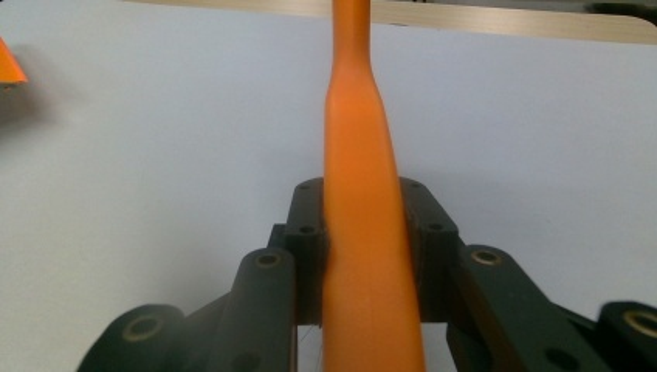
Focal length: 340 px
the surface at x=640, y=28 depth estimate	13 in.
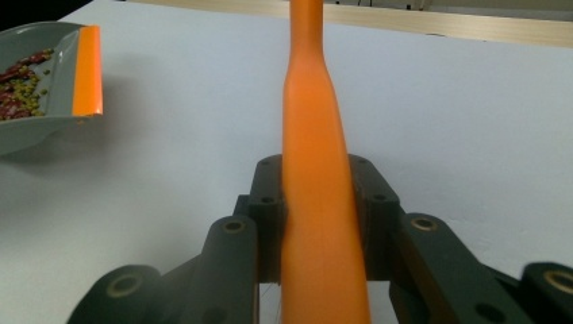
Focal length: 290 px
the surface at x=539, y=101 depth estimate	9 in.
